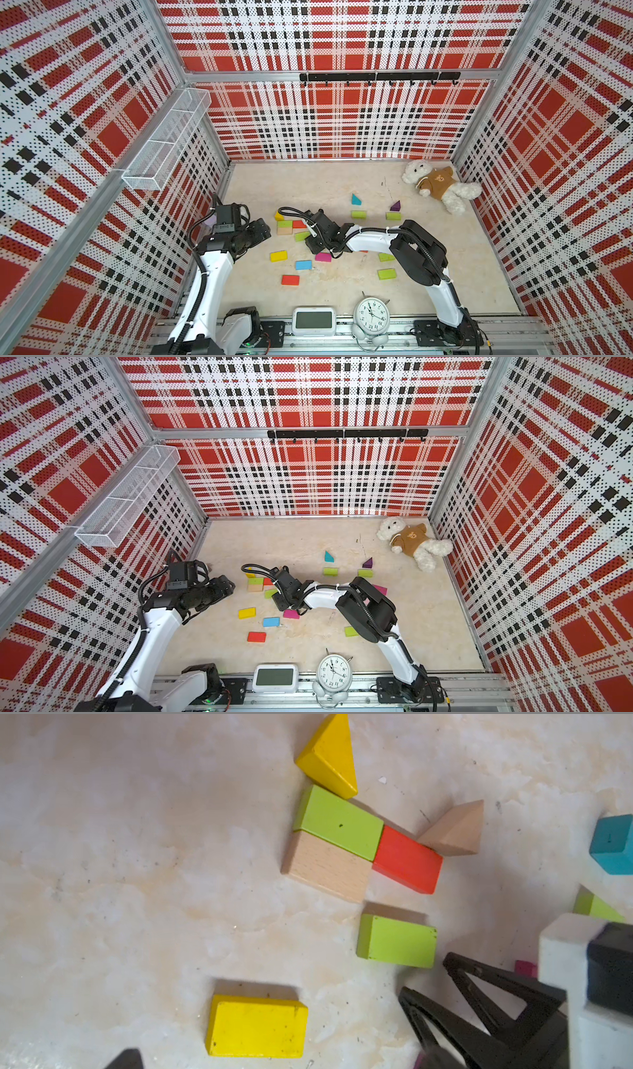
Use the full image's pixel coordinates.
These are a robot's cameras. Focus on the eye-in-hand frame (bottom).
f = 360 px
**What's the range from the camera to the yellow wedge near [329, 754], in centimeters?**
22.5 cm from the camera.

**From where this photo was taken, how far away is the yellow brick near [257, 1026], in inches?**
8.6 in.

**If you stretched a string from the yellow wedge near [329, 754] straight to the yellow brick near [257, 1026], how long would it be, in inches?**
I'd say 6.4 in.

